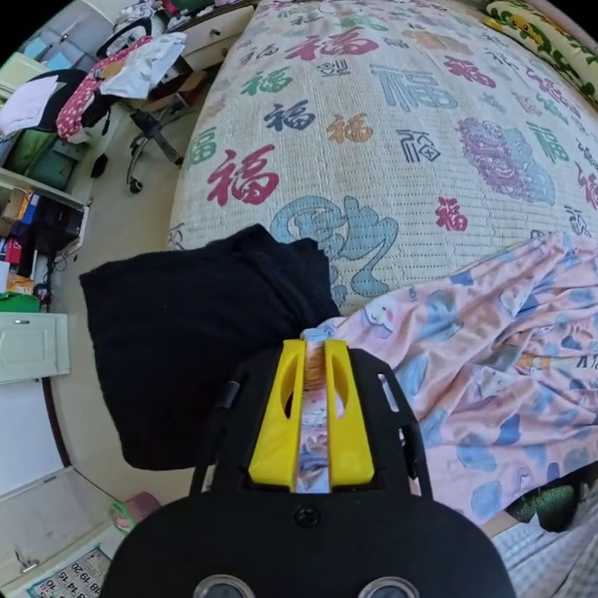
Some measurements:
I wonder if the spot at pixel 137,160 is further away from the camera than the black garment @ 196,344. yes
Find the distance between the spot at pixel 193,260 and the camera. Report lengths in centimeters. 22.2 cm
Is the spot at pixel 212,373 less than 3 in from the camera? no
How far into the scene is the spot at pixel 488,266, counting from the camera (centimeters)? 22.4 cm
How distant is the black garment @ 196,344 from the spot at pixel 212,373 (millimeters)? 30 mm
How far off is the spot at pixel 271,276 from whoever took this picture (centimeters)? 21.5 cm
